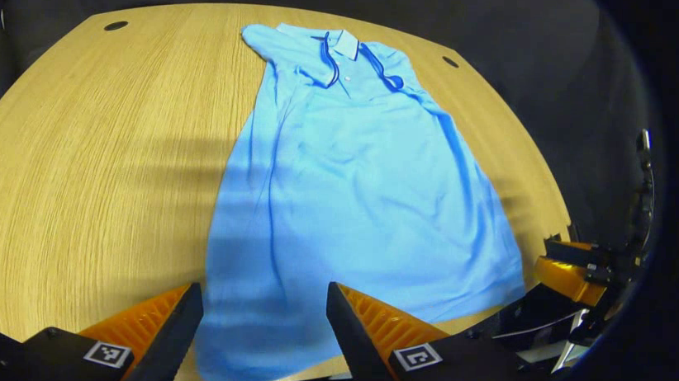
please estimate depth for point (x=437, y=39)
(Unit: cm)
67.1 cm
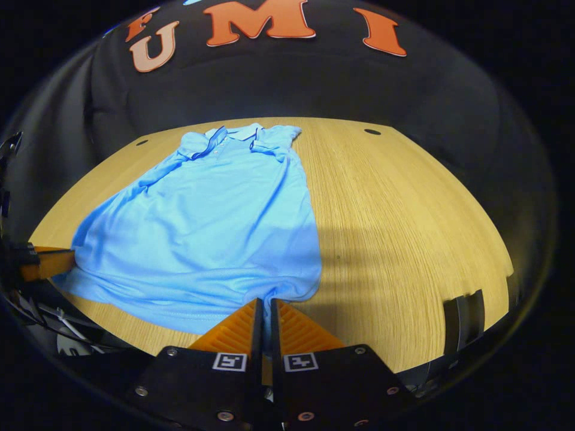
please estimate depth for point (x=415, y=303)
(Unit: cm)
13.3 cm
